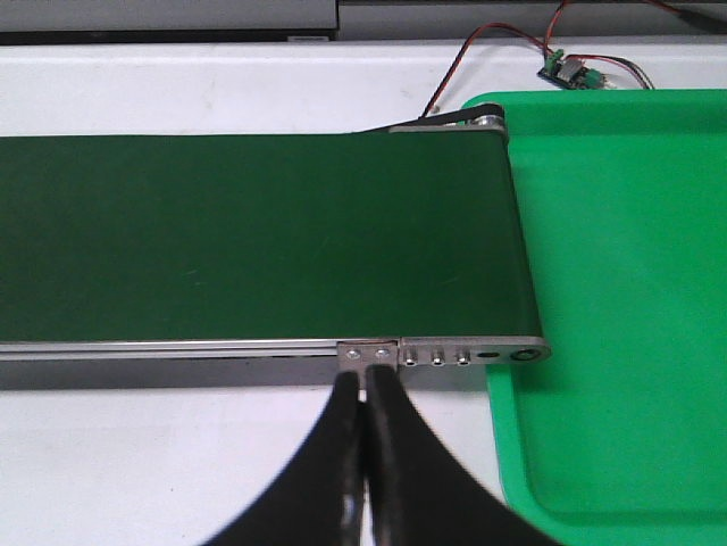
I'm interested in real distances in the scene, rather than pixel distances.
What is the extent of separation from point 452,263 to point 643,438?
0.505ft

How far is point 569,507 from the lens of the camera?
314 mm

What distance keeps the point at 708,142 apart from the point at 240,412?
1.361 ft

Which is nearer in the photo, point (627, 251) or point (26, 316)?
point (26, 316)

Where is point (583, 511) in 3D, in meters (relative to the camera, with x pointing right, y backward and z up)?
(0.124, -0.313, -0.139)

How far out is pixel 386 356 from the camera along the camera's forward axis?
30.3 centimetres

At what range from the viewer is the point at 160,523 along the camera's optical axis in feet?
1.036

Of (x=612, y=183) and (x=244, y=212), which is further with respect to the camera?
(x=612, y=183)

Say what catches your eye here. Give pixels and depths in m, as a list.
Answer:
- green tray [636,284]: 0.386 m

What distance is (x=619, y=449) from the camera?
33.0 centimetres

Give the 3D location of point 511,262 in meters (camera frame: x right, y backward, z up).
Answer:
(0.087, -0.321, -0.001)

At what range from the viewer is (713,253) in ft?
1.309

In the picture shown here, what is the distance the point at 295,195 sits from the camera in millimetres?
350

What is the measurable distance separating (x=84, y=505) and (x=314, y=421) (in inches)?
5.38

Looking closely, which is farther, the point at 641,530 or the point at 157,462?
the point at 157,462

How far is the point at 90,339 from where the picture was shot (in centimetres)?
30.0

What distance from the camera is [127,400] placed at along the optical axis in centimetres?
35.4

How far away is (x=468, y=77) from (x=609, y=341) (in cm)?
26.5
